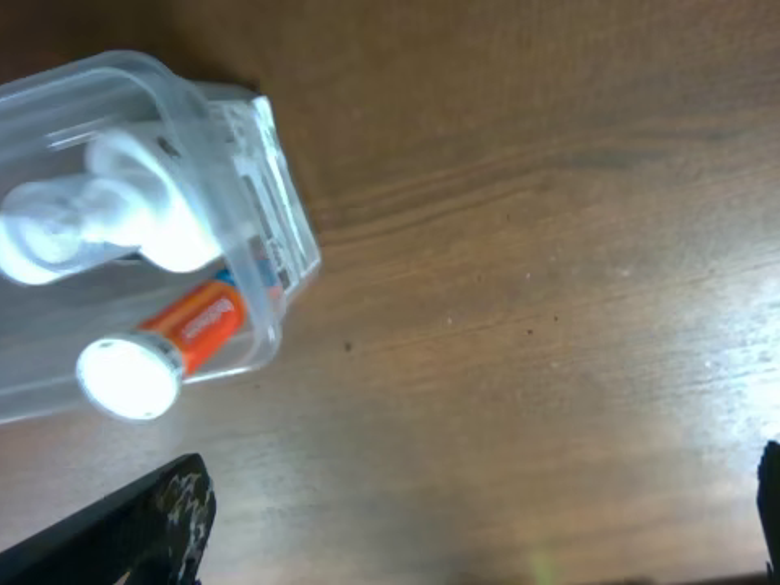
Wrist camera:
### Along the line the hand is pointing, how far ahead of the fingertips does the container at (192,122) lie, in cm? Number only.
14.0

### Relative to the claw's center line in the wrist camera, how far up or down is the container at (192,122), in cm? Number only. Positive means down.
-4.6

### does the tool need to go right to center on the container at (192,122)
No.

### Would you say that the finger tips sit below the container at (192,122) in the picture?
Yes.

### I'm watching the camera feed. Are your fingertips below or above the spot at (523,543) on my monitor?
Above.

